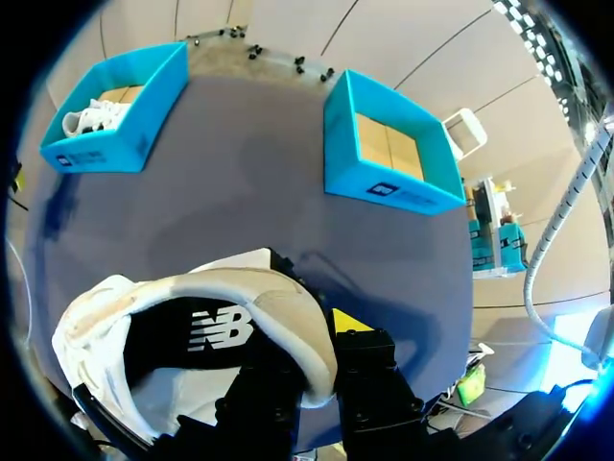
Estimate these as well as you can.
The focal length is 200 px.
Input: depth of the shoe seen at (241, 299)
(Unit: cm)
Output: The shoe seen at (241, 299) has a depth from the camera of 7.7 cm.
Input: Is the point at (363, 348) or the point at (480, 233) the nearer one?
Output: In the depth comparison of the point at (363, 348) and the point at (480, 233), the closer one is the point at (363, 348).
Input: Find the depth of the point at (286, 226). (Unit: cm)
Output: The distance between the lens and the point at (286, 226) is 38.4 cm.
